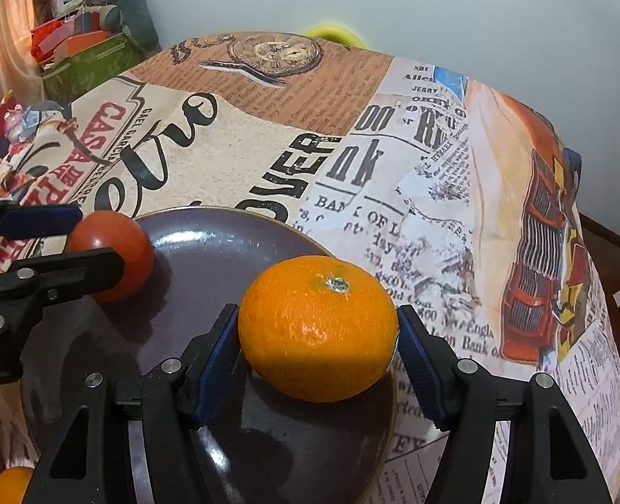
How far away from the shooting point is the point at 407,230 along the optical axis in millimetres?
183

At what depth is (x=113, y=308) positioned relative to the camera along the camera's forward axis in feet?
0.422

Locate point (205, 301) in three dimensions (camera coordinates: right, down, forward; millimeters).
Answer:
(-56, 27, 144)

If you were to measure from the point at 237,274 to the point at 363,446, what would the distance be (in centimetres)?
10.7

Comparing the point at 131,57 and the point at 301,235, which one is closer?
the point at 301,235

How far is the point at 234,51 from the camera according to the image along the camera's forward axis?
0.972 ft

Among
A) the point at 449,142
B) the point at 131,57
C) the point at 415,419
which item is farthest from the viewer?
the point at 131,57

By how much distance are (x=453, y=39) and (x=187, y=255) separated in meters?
1.126

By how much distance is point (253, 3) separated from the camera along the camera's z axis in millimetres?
789

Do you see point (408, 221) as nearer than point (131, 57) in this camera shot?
Yes

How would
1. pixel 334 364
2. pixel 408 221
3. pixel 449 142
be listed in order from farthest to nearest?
pixel 449 142 → pixel 408 221 → pixel 334 364

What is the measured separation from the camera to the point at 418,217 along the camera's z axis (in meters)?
0.188

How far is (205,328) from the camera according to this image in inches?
5.38

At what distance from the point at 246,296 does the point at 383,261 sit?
95 mm

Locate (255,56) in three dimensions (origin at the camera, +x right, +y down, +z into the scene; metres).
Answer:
(-0.074, -0.256, 0.302)

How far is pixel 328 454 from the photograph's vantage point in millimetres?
99

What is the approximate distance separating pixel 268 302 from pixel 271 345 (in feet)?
0.050

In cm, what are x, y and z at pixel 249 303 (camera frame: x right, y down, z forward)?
(-2.3, 1.9, 10.2)

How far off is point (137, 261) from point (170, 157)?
134mm

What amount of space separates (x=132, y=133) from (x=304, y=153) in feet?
0.612

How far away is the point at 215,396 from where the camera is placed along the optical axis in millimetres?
77

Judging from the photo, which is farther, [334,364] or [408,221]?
[408,221]

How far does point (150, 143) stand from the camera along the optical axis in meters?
0.216
